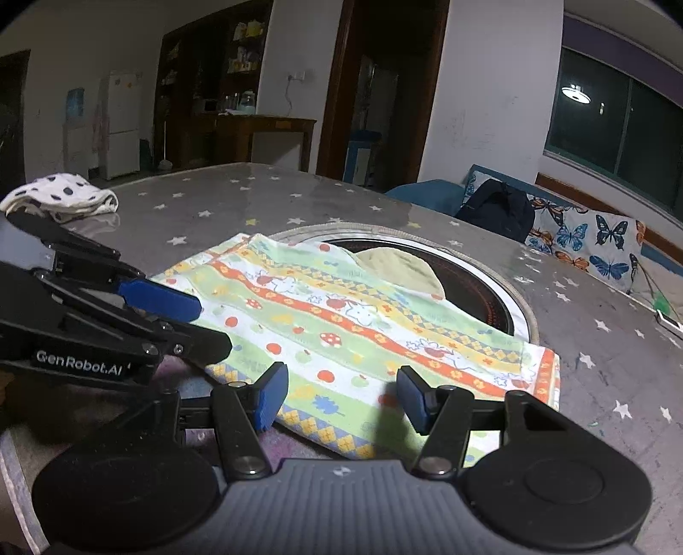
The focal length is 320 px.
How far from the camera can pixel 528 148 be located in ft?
5.12

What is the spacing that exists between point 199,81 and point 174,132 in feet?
2.43

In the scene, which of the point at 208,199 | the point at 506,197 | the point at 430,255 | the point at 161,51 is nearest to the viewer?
the point at 430,255

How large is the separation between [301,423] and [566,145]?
9.159 ft

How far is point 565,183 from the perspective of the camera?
163.3 centimetres

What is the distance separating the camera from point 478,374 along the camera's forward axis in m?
0.19

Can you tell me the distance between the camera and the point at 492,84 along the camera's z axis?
150.2cm

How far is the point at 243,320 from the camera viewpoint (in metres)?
0.19

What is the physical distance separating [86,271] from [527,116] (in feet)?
7.07

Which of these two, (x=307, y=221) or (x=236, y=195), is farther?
(x=236, y=195)

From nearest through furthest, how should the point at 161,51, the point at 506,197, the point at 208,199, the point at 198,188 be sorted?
the point at 208,199 → the point at 198,188 → the point at 506,197 → the point at 161,51

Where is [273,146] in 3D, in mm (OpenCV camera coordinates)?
(-602, -1319, 2546)

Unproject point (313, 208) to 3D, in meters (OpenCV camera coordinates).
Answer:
(-0.043, -0.133, 0.473)

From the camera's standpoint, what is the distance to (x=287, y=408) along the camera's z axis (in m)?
0.15

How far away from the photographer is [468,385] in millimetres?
179

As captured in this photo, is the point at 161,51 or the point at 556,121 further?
the point at 161,51

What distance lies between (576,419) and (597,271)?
166.7 cm

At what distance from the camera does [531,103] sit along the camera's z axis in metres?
1.42

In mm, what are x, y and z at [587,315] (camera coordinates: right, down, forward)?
(323, 26, 324)

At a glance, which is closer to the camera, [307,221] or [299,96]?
[307,221]

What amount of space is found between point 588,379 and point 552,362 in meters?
0.06

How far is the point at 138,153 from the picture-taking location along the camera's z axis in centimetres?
322.2

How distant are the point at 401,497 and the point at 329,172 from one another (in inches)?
105.80
